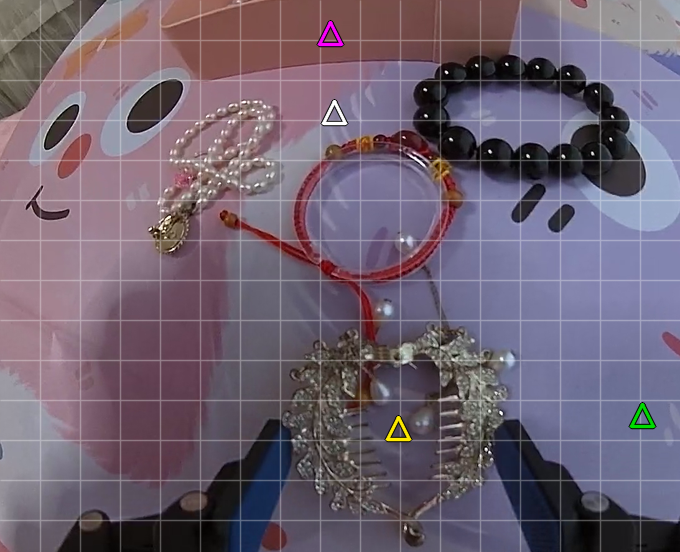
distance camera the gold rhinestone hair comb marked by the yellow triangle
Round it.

~12 cm

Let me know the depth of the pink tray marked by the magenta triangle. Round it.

~16 cm

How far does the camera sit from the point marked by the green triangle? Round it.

~10 cm

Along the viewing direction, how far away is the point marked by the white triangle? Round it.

~16 cm

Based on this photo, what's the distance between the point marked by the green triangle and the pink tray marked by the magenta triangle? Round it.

~21 cm

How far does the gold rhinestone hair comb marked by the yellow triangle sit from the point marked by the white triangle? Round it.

~14 cm

